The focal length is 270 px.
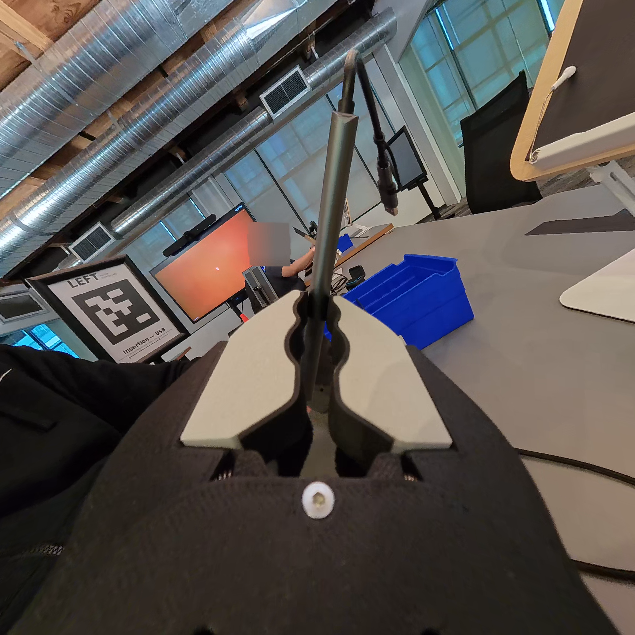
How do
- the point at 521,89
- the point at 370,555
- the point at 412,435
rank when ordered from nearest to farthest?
the point at 370,555, the point at 412,435, the point at 521,89

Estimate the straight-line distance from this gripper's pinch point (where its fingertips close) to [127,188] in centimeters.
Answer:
539.1

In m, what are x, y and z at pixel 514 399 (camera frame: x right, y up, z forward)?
(0.198, -0.082, 0.268)

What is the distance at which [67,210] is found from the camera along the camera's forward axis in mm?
3052

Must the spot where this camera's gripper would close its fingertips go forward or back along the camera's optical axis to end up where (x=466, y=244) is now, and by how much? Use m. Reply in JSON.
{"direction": "forward", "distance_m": 0.583}

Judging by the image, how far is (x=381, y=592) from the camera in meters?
0.039

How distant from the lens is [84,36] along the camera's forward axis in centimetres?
190.1

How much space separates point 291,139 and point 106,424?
5.473m

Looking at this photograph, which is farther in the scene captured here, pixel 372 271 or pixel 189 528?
pixel 372 271

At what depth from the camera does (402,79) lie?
419.9 centimetres

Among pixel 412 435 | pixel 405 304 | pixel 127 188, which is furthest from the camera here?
pixel 127 188

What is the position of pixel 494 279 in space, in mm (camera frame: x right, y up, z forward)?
(321, 69, 483)

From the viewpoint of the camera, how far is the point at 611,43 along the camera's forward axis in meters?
0.244

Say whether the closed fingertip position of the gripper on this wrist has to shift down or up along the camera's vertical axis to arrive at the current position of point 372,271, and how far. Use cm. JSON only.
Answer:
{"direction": "up", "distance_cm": 19.0}

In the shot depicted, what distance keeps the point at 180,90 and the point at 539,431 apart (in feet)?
12.157

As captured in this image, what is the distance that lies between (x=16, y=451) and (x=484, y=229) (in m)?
0.997

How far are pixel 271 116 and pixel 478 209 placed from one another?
3.763 metres

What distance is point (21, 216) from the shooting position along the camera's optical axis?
2.895 metres

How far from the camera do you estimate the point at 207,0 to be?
2036mm

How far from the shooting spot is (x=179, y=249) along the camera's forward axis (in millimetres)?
3712

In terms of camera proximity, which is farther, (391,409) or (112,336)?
(112,336)

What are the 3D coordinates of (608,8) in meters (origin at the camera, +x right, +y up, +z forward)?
(0.276, 0.294, 0.253)

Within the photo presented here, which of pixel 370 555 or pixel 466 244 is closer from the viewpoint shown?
pixel 370 555

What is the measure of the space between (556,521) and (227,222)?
403.1 centimetres

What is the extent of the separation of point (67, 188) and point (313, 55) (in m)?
3.765

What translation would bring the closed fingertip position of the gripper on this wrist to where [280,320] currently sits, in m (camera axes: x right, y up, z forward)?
(-0.015, -0.011, -0.040)

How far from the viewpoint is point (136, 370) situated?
46.8 centimetres
